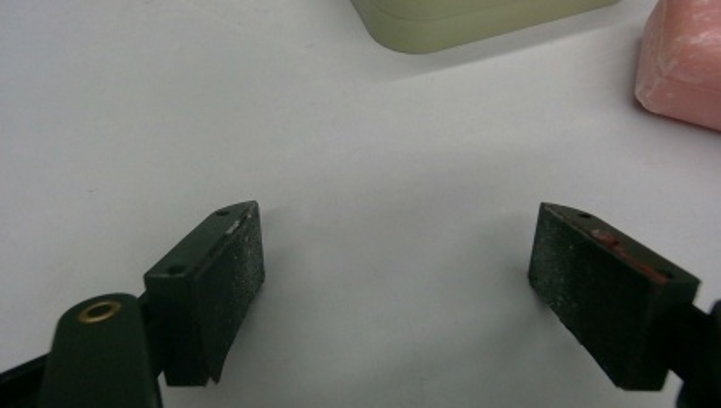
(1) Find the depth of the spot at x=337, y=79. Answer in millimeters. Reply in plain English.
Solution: The distance from the camera to the spot at x=337, y=79 is 140 millimeters.
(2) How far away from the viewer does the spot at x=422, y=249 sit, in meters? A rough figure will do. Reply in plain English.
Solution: The spot at x=422, y=249 appears at a camera distance of 0.11 meters.
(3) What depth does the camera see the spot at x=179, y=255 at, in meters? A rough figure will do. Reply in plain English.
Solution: Seen from the camera, the spot at x=179, y=255 lies at a depth of 0.07 meters.
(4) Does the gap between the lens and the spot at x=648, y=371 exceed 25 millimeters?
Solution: yep
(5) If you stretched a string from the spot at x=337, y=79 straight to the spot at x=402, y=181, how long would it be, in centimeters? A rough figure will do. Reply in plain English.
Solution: The vector from the spot at x=337, y=79 to the spot at x=402, y=181 has a length of 5 centimeters.
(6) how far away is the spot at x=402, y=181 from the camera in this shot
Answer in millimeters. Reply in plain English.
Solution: Along the camera's viewing axis, the spot at x=402, y=181 is 118 millimeters out.
